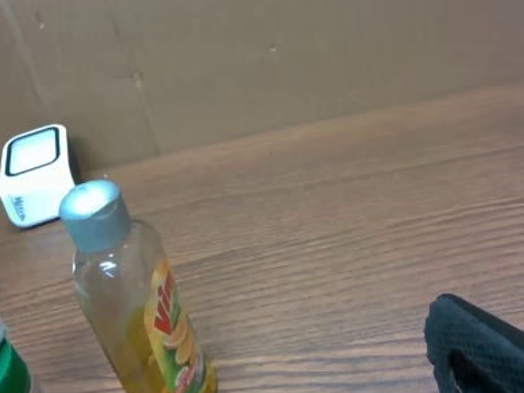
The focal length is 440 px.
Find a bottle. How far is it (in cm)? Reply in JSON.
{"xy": [134, 310], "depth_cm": 22.2}
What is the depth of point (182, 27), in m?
0.574
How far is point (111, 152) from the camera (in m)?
0.669
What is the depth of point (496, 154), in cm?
43.9
